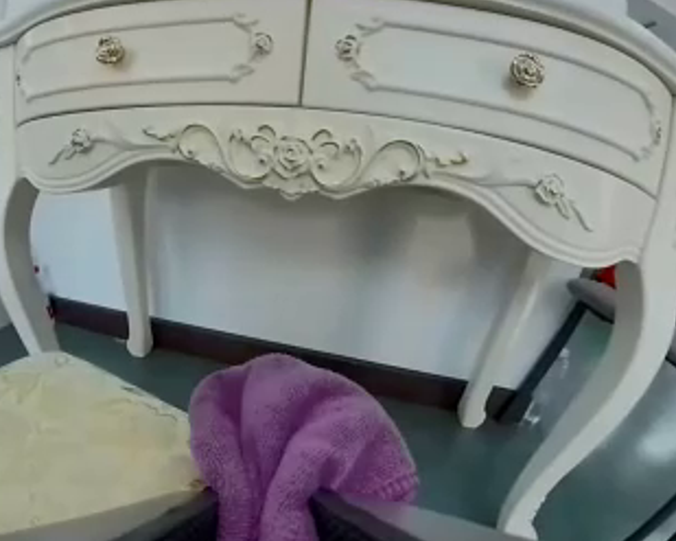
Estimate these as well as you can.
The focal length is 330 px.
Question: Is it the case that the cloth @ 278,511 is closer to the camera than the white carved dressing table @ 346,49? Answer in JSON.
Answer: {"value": true}

